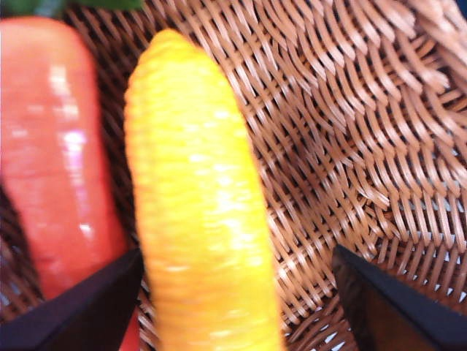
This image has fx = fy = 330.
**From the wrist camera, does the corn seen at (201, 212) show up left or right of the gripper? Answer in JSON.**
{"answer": "left"}

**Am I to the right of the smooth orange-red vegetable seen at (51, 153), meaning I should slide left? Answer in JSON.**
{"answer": true}

